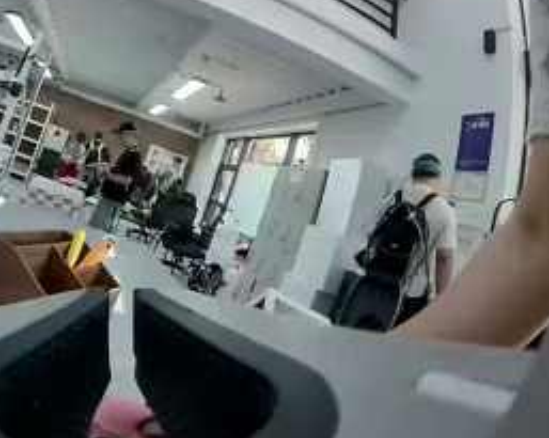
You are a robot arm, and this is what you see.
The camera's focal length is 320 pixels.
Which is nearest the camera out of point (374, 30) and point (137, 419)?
point (137, 419)
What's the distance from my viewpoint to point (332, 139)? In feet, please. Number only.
14.0
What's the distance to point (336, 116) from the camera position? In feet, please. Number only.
14.0
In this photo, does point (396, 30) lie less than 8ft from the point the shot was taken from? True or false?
False.
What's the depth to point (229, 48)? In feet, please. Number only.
11.6
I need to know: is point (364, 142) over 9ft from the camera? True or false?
True.
